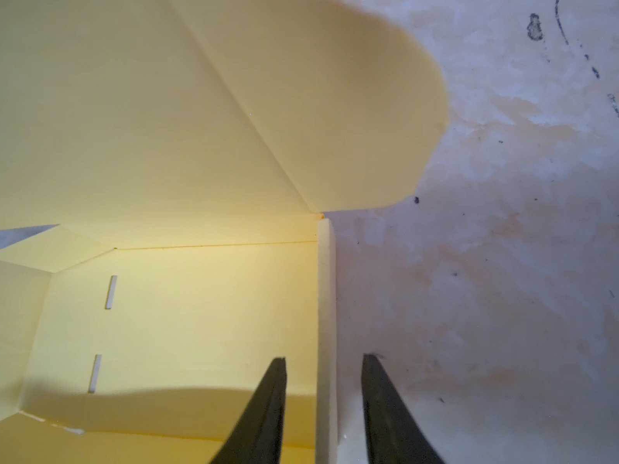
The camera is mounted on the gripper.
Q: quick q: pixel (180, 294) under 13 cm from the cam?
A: no
